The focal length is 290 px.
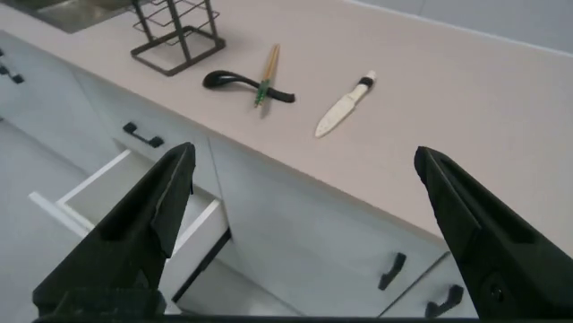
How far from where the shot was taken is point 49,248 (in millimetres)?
1140

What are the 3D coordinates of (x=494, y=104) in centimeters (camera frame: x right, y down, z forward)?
(40.4, -11.0, 55.6)

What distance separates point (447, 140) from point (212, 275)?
3.027ft

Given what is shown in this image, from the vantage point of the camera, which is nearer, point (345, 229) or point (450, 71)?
point (345, 229)

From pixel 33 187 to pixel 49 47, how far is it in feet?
3.44

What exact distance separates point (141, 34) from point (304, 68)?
0.37 meters

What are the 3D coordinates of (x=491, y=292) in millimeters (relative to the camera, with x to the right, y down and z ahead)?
(56, 35, 79)

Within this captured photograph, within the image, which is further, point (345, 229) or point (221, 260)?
point (221, 260)

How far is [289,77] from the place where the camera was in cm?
55.6

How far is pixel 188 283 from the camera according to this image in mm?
716

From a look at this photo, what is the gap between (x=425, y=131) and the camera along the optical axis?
1.574 ft

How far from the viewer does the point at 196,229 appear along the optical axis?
64.3cm

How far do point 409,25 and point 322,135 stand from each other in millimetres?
529

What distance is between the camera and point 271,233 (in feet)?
2.10

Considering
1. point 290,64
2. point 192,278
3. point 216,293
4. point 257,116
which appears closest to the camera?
point 257,116

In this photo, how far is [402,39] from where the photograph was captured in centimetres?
72.7

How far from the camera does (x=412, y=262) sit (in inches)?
17.71
